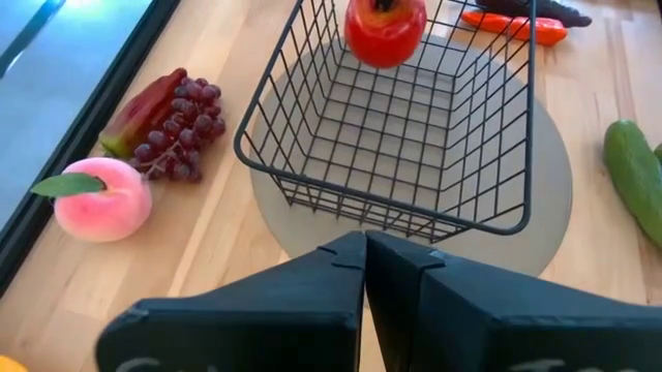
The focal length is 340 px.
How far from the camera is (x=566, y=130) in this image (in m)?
0.42

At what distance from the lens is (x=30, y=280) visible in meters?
0.32

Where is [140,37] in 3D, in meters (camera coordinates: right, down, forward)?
(-0.259, -0.202, 0.443)

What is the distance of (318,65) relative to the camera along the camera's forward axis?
44.7cm

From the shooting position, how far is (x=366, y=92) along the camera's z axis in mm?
434

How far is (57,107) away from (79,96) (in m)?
0.09

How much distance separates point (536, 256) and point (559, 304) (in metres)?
0.36

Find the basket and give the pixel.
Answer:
(383, 211)

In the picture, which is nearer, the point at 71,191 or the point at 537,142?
the point at 71,191

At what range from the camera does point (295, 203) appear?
0.36 meters

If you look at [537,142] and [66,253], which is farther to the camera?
[537,142]

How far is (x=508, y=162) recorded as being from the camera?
393mm

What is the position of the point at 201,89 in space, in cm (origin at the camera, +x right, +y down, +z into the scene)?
(-14.9, -11.2, 37.5)

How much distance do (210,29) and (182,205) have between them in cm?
26.8

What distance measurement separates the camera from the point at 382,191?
0.38 m

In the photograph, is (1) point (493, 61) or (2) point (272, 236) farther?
(1) point (493, 61)

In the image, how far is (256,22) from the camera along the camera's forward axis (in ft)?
1.57

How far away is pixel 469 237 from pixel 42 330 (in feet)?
1.38
